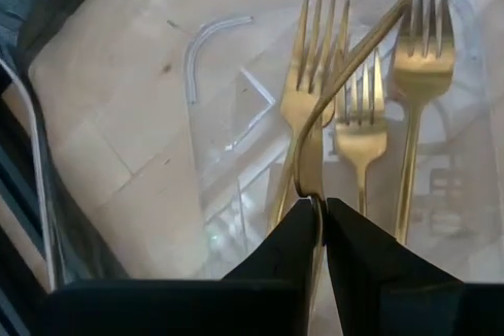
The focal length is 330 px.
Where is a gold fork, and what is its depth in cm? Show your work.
Pixel: (361, 126)
Endpoints: (336, 132), (387, 132)
Apparent size = 387 − 336 = 51 px
True size ≈ 2.2 cm
Distance = focal length × true size / apparent size = 330 × 2.2 / 51 = 14.2 cm
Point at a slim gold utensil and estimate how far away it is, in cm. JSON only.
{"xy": [304, 85], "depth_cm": 15.4}
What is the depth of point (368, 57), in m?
0.153
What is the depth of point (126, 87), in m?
0.189
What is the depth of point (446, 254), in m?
0.159
